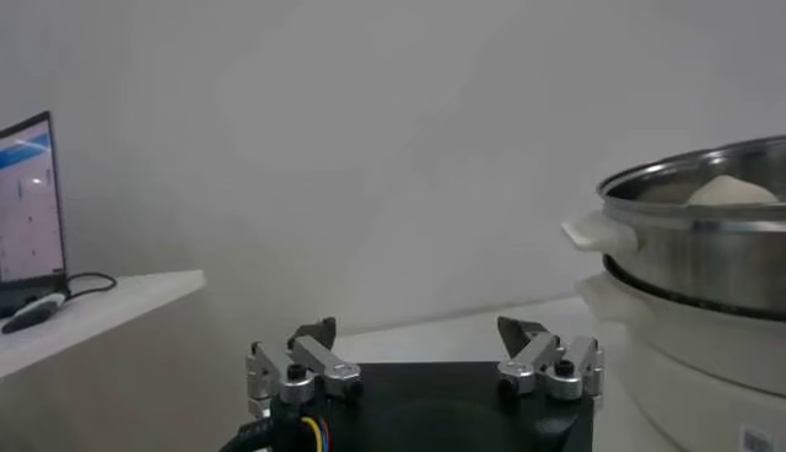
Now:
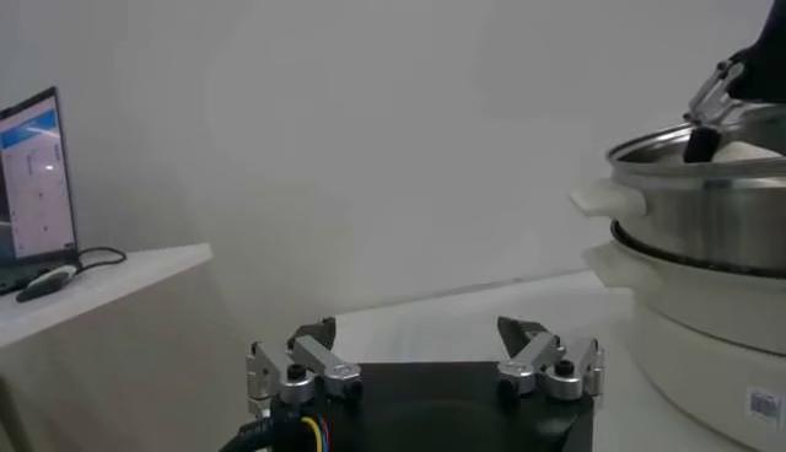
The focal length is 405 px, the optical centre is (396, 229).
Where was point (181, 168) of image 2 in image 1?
[174, 191]
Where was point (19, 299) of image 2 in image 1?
[4, 330]
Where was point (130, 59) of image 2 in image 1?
[125, 83]
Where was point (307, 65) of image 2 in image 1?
[302, 91]
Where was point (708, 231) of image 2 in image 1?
[698, 270]
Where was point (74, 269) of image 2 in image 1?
[62, 297]
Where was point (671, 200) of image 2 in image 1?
[661, 238]
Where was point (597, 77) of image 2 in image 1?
[587, 106]
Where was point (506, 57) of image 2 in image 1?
[498, 85]
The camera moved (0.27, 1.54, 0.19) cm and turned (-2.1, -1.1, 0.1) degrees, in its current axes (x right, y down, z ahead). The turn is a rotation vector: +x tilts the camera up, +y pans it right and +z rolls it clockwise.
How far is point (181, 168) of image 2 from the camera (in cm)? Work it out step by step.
Same point in image 1: (174, 191)
Lens distortion: small
With the camera's turn undone = (174, 191) rotated by (2.1, 1.1, -0.1) degrees = (183, 177)
Shift in y = 177 − 168 = 9 px, too small to triangulate
Estimated depth ≈ 72.5 cm
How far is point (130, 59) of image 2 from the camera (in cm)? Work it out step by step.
Same point in image 1: (125, 83)
Lens distortion: small
With the camera's turn undone = (125, 83) rotated by (2.1, 1.1, -0.1) degrees = (132, 68)
Shift in y = 68 − 59 = 9 px, too small to triangulate
Estimated depth ≈ 68.5 cm
